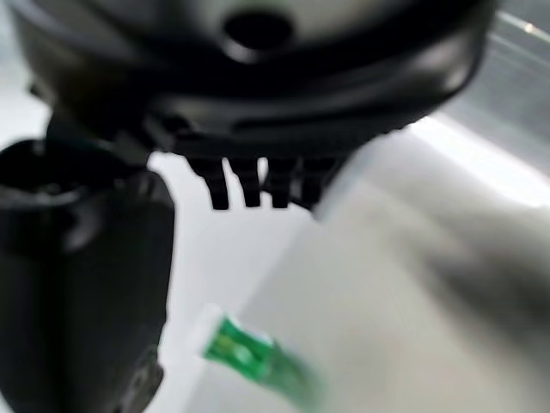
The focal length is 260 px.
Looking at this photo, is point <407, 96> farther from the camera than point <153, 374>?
No.
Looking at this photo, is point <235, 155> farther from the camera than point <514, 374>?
No.
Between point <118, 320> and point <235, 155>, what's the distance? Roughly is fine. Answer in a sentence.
The distance is about 50 mm.
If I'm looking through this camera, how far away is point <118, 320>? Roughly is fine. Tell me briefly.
Close to 63 mm.
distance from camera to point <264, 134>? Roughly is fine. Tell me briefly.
Around 58 mm.
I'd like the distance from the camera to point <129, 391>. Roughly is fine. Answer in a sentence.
I'd estimate 76 mm.
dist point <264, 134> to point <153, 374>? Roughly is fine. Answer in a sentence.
I get 86 mm.
